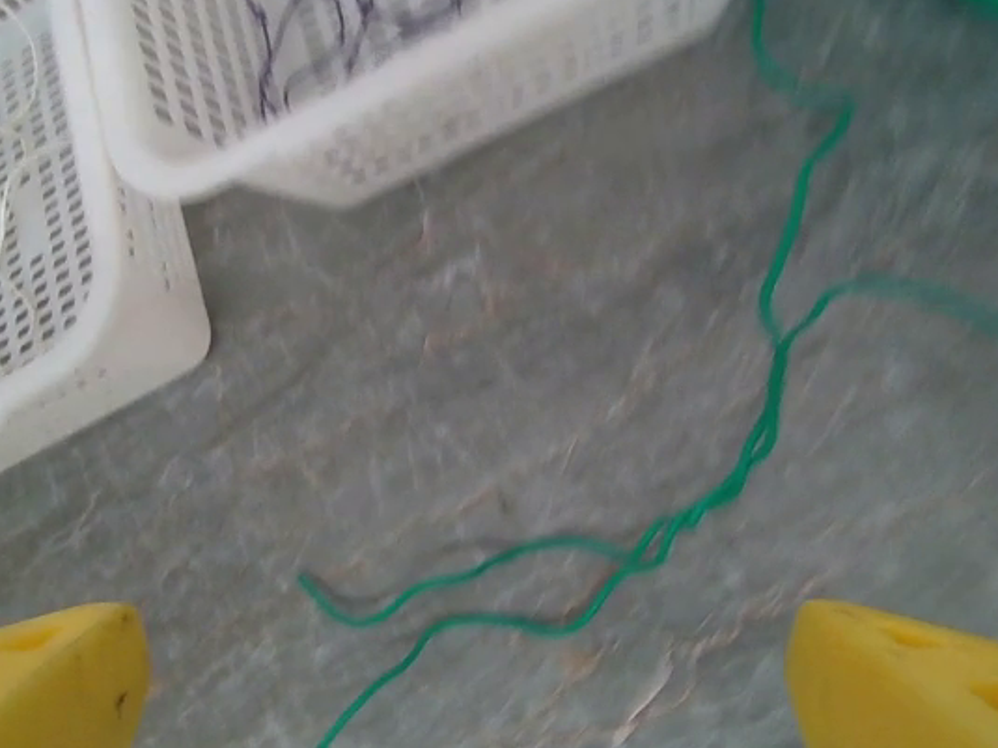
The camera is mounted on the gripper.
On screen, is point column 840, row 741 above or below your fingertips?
below

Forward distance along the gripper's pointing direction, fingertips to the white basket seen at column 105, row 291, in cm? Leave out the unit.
15.7

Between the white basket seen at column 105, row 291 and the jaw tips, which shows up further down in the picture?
the jaw tips

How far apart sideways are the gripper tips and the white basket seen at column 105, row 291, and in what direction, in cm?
11.8 left

